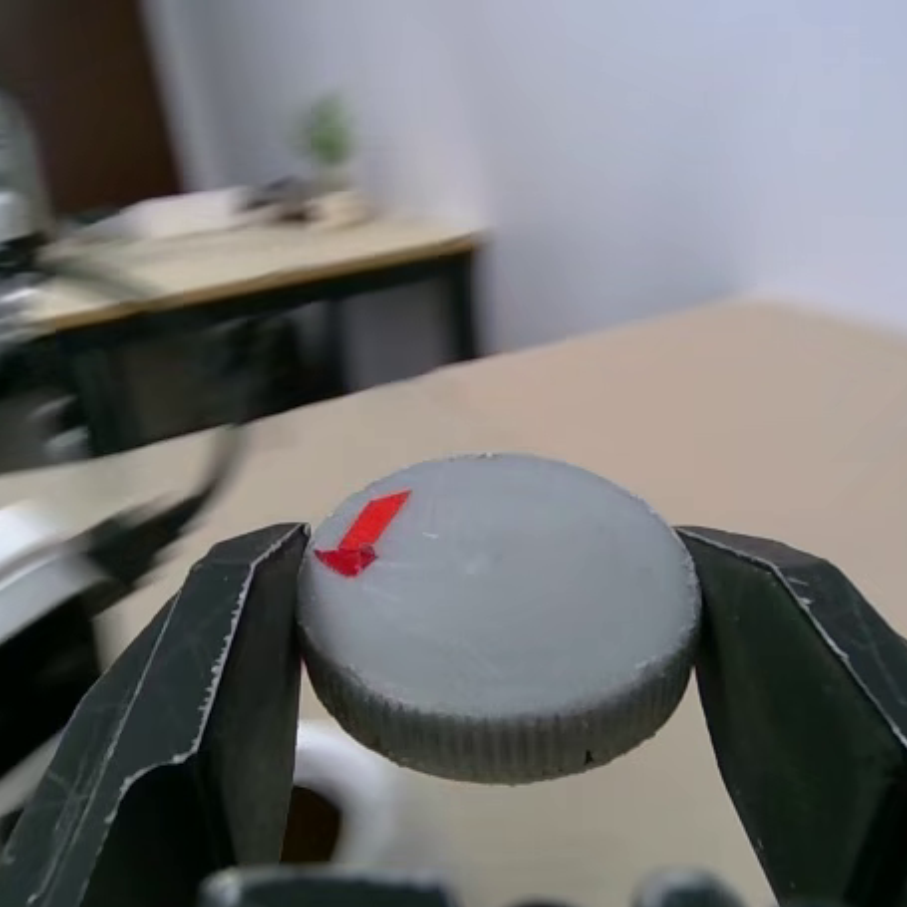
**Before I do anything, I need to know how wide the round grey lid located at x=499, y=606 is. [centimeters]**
4 centimetres.

